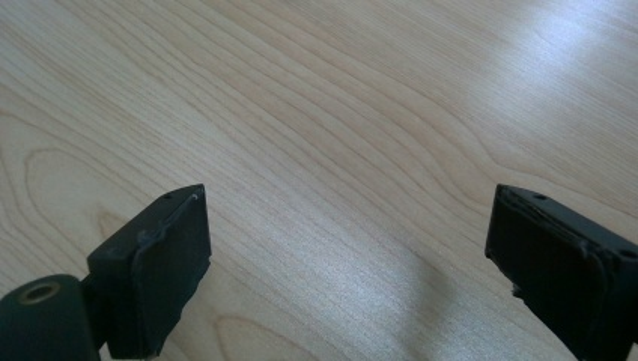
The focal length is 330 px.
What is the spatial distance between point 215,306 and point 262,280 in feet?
0.055

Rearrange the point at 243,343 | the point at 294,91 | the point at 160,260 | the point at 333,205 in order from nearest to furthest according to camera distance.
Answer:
the point at 160,260
the point at 243,343
the point at 333,205
the point at 294,91

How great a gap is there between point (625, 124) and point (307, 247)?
17.3 centimetres

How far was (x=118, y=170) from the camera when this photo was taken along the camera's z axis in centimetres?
12.7

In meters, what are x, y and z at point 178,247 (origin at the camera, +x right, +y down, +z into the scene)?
(-0.032, 0.015, 0.075)

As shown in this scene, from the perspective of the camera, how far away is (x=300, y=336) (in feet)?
0.340

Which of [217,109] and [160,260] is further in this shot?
[217,109]

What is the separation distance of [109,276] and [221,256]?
57 millimetres

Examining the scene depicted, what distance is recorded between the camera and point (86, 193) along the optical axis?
121mm

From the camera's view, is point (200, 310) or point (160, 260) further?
point (200, 310)

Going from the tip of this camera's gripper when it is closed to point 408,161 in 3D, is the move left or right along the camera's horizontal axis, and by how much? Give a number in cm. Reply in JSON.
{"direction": "right", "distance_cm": 3.0}

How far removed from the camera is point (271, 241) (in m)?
0.118

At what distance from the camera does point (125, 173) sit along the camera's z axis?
0.126 m

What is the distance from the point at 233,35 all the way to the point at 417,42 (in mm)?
100

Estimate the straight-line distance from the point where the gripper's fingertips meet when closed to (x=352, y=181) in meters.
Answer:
0.022

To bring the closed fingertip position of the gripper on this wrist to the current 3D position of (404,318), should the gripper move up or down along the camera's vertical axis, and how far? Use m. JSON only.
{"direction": "down", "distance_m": 0.040}

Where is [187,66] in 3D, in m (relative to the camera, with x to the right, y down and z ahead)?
(-0.063, -0.055, 0.158)

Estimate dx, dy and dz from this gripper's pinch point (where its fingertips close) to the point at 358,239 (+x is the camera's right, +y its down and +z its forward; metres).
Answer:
(0.006, 0.016, 0.009)

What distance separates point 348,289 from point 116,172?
0.098m

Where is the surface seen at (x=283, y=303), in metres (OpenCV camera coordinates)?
(-0.011, 0.041, 0.108)

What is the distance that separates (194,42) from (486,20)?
0.561 feet

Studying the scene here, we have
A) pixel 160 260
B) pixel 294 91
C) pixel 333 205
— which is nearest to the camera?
pixel 160 260

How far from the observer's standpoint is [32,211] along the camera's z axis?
0.380ft

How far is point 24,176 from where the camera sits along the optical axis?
0.122 meters

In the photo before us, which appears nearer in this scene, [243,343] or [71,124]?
[243,343]

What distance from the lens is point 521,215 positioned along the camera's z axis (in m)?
0.078

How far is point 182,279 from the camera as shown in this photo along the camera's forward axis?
3.03 inches
